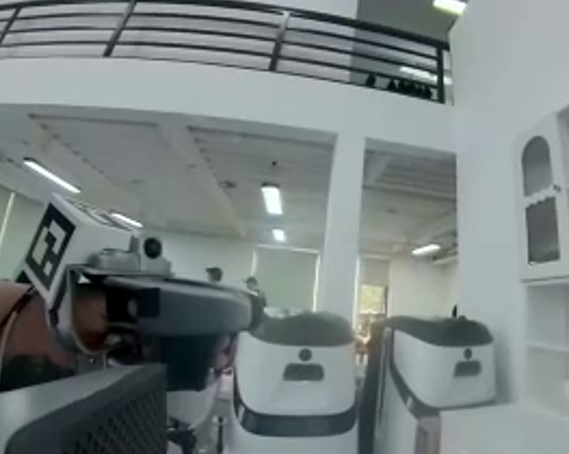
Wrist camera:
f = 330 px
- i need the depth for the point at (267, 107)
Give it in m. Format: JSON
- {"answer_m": 2.348}
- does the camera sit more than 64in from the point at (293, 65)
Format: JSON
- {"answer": true}
